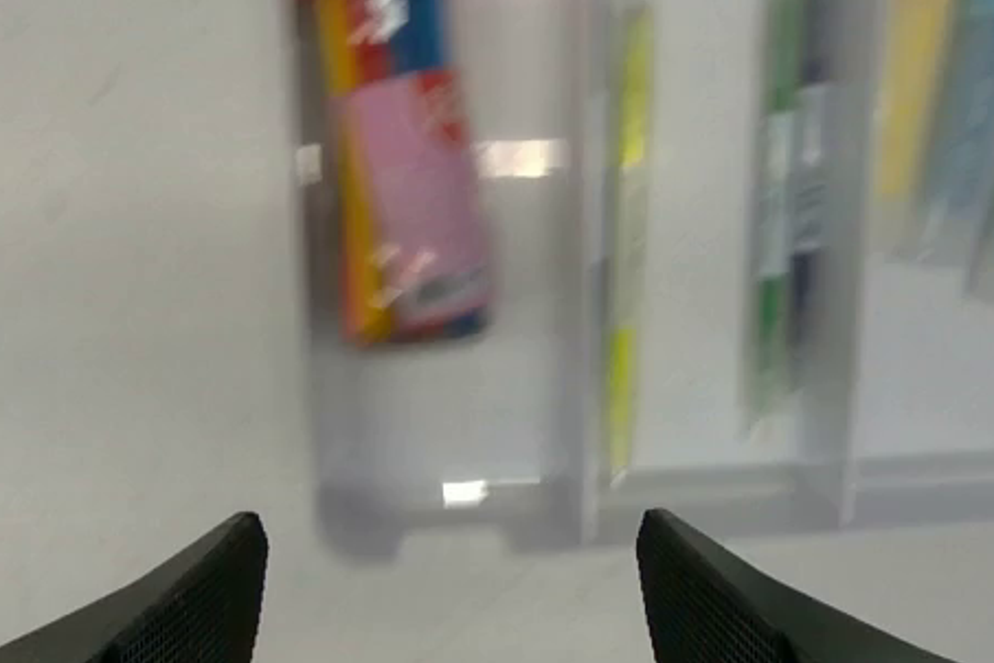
The separation between the fingertips and the pink-capped tube seen at (x=385, y=110) measures 0.11 m.
To be in line with the white tray seen at (x=839, y=495), the fingertips should slide 0.13 m right.
Along the gripper's pointing direction, the white tray seen at (x=839, y=495) lies ahead of the fingertips by 0.08 m.
